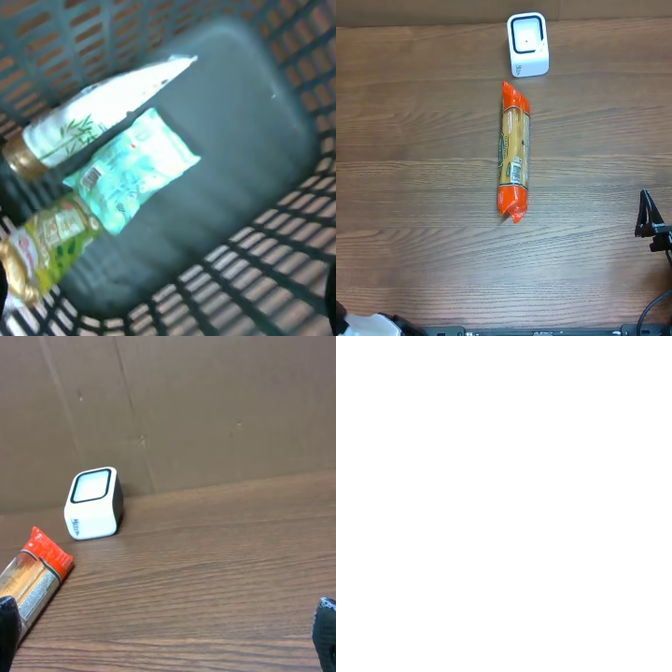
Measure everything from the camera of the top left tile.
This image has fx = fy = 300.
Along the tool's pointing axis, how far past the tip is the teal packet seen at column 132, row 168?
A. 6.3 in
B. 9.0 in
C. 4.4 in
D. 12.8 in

B. 9.0 in

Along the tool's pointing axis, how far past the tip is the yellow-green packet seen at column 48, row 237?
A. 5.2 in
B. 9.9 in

A. 5.2 in

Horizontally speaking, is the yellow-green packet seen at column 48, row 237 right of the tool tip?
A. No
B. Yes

A. No

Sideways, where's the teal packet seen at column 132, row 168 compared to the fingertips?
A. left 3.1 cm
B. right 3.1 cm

A. left 3.1 cm

